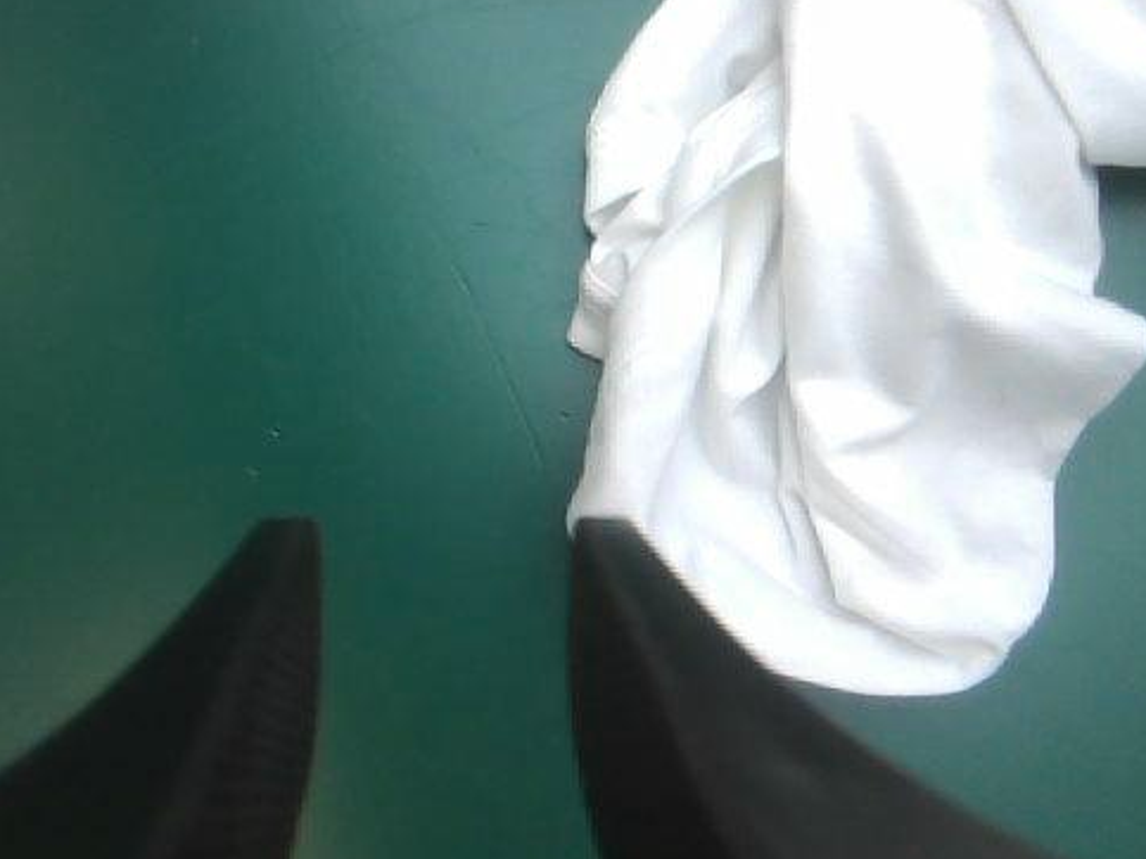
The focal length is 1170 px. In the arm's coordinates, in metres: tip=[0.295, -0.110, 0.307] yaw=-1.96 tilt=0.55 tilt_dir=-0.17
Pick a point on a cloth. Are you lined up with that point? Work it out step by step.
Cloth: at (860, 345)
Where the gripper would land: (554, 532)
Error right in the image ≈ 0.083 m
Error up in the image ≈ 0.047 m
Image right, in the arm's axes = (cos(yaw), sin(yaw)) = (cos(-1.96), sin(-1.96)) = (-0.379, -0.925)
Image up, in the arm's axes = (-sin(yaw), cos(yaw)) = (0.925, -0.379)
Move = error right · image right + error up · image up = 0.083 · (-0.379, -0.925) + 0.047 · (0.925, -0.379) = (0.012, -0.095) m
Target = tip + move = (0.295, -0.110) + (0.012, -0.095) = (0.307, -0.205) m
Distance to move = √(0.012² + (-0.095)²) = 0.096 m
Lined up (within 0.02 m)? 0.096 ≥ 0.02, so no
